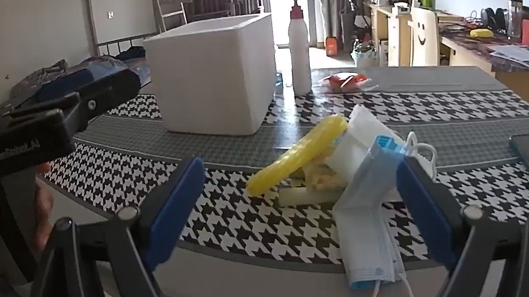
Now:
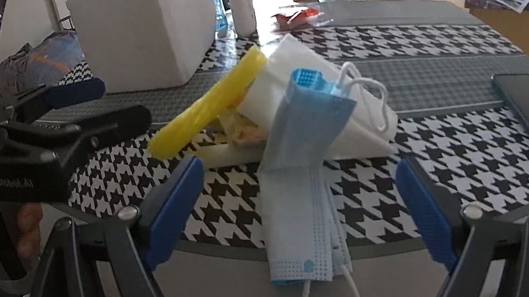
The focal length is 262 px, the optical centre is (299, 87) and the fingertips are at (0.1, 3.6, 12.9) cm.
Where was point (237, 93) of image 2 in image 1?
[322, 149]
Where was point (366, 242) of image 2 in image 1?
[414, 258]
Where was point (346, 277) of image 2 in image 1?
[403, 280]
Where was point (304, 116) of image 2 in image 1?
[382, 170]
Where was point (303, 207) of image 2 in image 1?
[370, 234]
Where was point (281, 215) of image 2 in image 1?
[356, 238]
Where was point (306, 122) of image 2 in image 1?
[382, 174]
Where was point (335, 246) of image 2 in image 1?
[394, 260]
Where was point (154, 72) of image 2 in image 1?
[225, 121]
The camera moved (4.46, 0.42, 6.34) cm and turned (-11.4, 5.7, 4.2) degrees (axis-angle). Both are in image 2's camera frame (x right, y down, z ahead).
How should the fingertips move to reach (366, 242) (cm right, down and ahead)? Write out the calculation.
Match in image 1: (414, 258)
Lens distortion: too large to triangulate
Depth by eye ≈ 13.5 cm
Right of the camera ≈ 4.0 cm
Down from the camera ≈ 9.4 cm
Offset = (right, down, depth) - fingertips = (4.0, 9.4, 13.5) - (0.1, 3.6, 12.9) = (3.9, 5.8, 0.6) cm
Between the fingers? no
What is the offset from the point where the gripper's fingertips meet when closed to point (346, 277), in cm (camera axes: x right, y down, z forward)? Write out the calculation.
Match in image 1: (403, 280)
Lens distortion: too large to triangulate
Depth by eye ≈ 11.2 cm
Right of the camera ≈ 2.6 cm
Down from the camera ≈ 10.2 cm
Offset = (right, down, depth) - fingertips = (2.6, 10.2, 11.2) - (0.1, 3.6, 12.9) = (2.5, 6.6, -1.7) cm
Between the fingers? no
